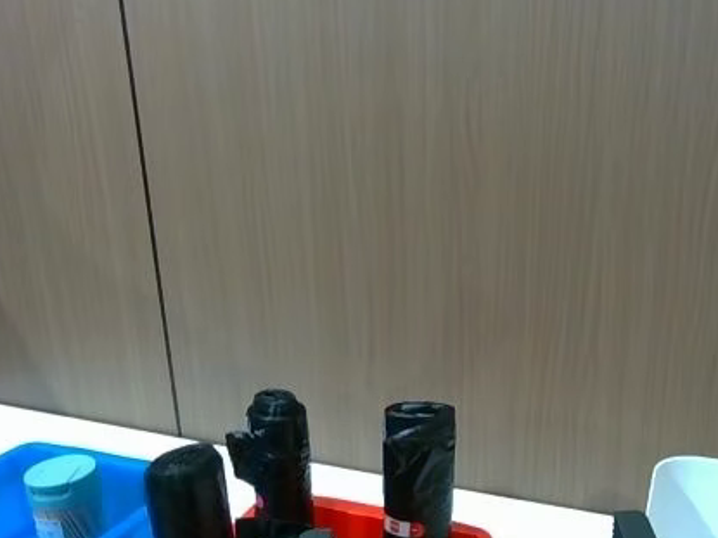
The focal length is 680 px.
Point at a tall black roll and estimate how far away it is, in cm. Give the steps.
Position in the image: (417, 448)
Endpoints: (384, 526), (448, 526)
Apparent span = 448 - 384 = 64 px
Real span ≈ 4.1 cm
Depth = focal length × real span / apparent span = 680 × 4.1 / 64 = 43.6 cm
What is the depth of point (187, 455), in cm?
36.5
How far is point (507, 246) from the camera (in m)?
0.569
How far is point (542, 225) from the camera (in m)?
0.555
